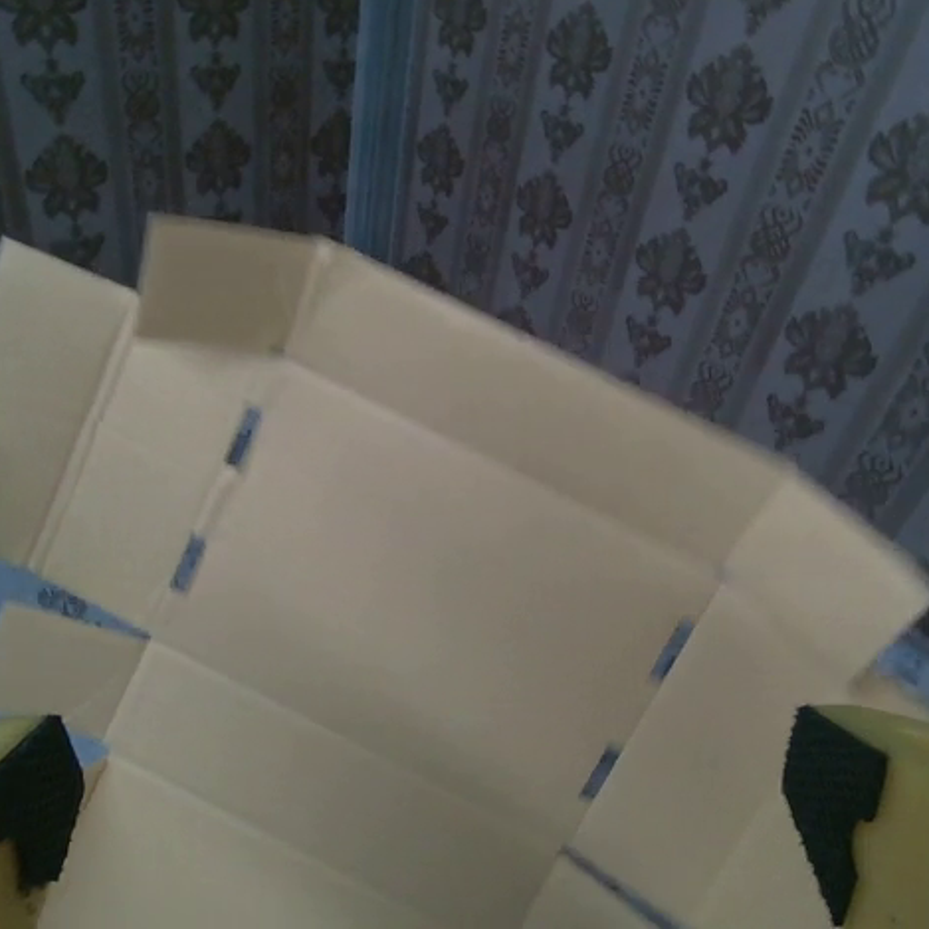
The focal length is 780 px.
(1) how much do we shift the wrist sideways to center the fingers on the paper box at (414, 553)
Solution: Left: 0.3 cm.
(2) If the hand keeps moving straight where it points, how far until the fingertips are level with the paper box?
Solution: 12.1 cm.
